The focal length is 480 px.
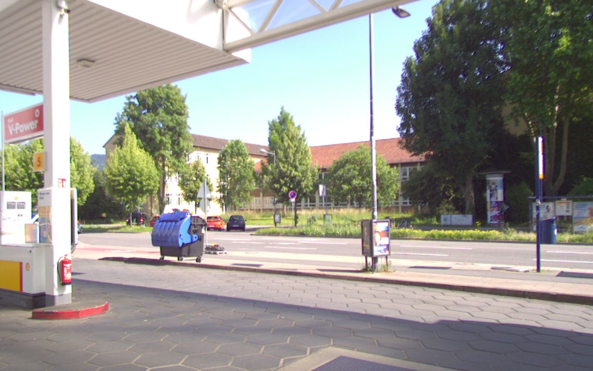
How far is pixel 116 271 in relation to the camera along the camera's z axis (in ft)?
41.4

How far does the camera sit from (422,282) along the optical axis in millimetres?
9592

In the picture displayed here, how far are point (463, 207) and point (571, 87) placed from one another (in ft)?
45.1

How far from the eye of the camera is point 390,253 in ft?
41.2

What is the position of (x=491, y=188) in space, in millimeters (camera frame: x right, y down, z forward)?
(15301, 294, 39455)

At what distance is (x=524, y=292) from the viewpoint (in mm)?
8655

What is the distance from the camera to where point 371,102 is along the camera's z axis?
1335 centimetres

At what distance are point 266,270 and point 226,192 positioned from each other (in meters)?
62.1

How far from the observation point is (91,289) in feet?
31.3

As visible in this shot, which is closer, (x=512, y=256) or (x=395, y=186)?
(x=512, y=256)

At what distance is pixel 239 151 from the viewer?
72714 mm

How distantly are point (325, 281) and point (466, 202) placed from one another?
3485cm

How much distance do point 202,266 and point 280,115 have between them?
52.2 m

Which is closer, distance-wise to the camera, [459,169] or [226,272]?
[226,272]

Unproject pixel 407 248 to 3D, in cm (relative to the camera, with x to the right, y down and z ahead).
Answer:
(506, 283, 2252)

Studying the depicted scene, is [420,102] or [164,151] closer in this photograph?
[420,102]

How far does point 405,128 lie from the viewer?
42.4m

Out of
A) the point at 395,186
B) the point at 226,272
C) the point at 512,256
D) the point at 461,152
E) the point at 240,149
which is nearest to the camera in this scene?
the point at 226,272

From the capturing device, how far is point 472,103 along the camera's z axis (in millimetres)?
39983

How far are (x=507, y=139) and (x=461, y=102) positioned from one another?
10460 mm

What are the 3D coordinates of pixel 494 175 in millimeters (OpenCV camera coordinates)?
(15508, -744, 39371)

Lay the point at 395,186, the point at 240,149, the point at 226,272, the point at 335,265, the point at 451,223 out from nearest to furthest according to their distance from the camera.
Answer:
1. the point at 226,272
2. the point at 335,265
3. the point at 451,223
4. the point at 395,186
5. the point at 240,149

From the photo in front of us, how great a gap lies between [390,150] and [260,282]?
7394 centimetres
